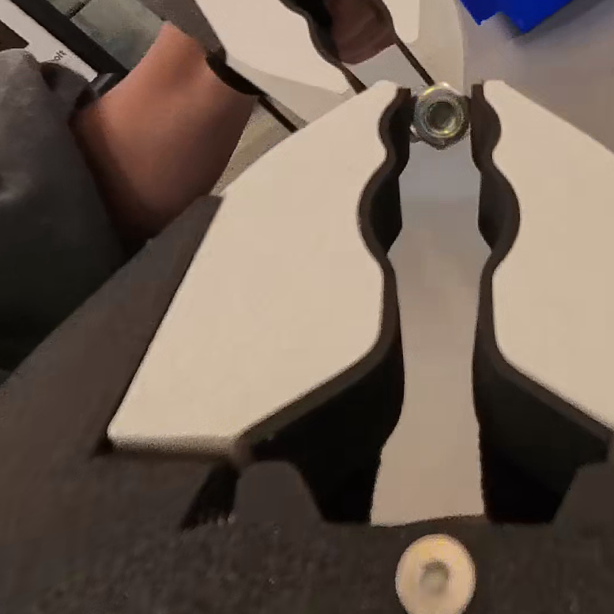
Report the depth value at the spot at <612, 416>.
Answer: roughly 6.5 cm
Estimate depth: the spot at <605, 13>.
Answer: roughly 31.1 cm
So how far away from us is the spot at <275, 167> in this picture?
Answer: roughly 10.2 cm
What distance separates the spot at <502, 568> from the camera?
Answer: roughly 5.5 cm
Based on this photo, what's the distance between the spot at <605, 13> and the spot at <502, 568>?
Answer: roughly 35.3 cm
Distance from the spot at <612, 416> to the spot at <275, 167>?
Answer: roughly 6.1 cm
